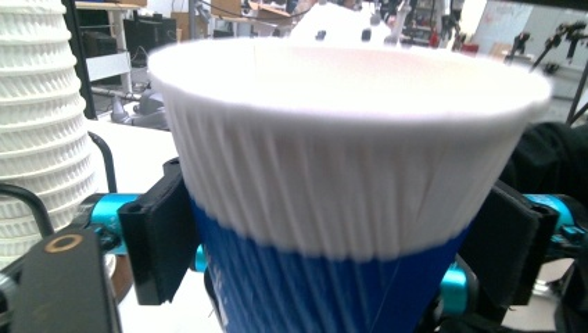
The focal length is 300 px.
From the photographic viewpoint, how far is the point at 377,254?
0.05 meters

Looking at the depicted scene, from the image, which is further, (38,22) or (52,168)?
(52,168)

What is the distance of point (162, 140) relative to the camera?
0.54m

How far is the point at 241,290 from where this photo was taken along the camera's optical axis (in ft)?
0.21

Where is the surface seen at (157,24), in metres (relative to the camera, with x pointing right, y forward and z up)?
(-1.585, 3.491, 1.646)

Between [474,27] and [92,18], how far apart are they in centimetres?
432.9

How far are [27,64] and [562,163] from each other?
0.44 metres

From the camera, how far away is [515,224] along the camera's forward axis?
0.224 feet

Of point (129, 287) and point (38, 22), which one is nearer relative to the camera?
point (38, 22)

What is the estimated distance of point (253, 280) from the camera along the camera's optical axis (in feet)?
0.20

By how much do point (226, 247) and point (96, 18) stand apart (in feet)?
9.82

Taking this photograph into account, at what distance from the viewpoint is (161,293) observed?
0.07 meters

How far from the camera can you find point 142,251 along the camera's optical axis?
0.221ft

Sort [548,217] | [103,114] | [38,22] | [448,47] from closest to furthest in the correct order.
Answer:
1. [548,217]
2. [38,22]
3. [103,114]
4. [448,47]

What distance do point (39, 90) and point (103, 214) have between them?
13.5 cm

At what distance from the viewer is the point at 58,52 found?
0.17 meters

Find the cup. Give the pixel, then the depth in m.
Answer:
[333, 208], 0.048 m

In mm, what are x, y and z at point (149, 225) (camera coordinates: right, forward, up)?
(-32, 66, -13)
